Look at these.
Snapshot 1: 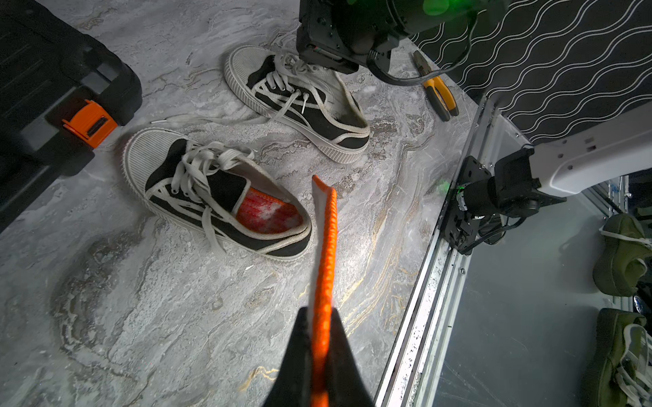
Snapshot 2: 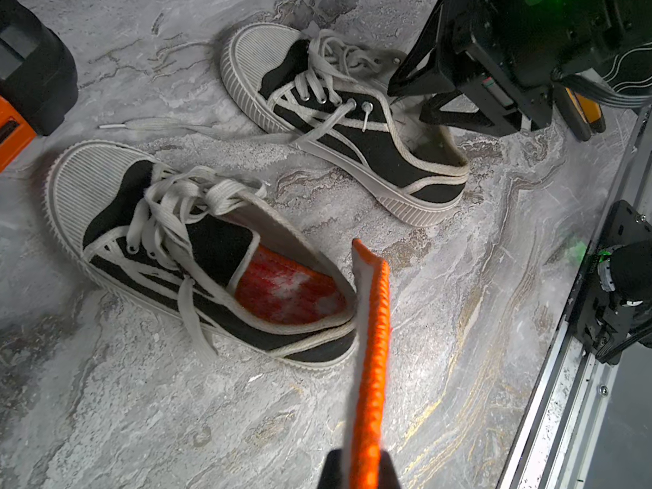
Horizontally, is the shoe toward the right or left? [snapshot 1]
left

